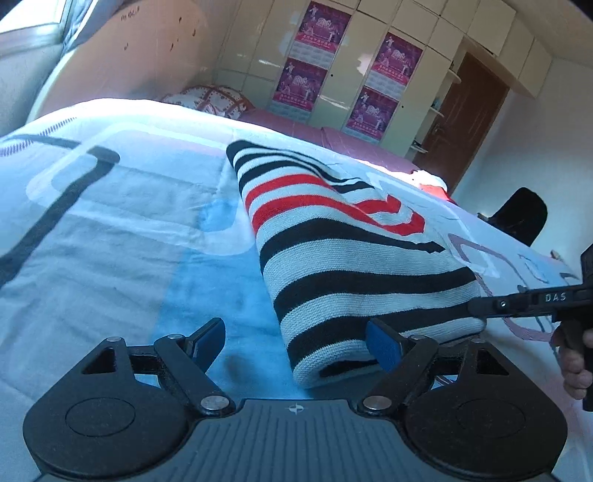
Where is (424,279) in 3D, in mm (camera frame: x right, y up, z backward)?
(115, -19, -235)

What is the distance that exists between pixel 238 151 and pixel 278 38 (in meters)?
2.38

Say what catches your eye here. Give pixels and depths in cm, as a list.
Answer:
- postered wardrobe (375, 63): 207.1 cm
- bed (111, 229): 21.2 cm

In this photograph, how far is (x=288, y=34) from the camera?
1870mm

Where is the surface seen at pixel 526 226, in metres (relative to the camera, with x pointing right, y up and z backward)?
(2.409, 0.326, -2.207)

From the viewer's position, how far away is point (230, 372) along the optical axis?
165 millimetres

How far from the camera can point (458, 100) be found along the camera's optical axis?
2.65 m

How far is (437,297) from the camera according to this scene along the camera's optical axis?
0.758 feet

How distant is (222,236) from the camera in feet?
0.84

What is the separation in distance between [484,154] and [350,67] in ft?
7.53

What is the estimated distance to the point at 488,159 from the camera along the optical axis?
294.0 centimetres

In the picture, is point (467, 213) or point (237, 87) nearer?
point (467, 213)

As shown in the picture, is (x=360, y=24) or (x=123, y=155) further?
(x=360, y=24)

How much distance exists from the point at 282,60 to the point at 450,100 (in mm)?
2122

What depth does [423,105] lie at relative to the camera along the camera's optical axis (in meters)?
2.34

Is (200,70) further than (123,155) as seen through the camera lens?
Yes

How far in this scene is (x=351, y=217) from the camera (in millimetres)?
241

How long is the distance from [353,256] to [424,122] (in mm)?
3424
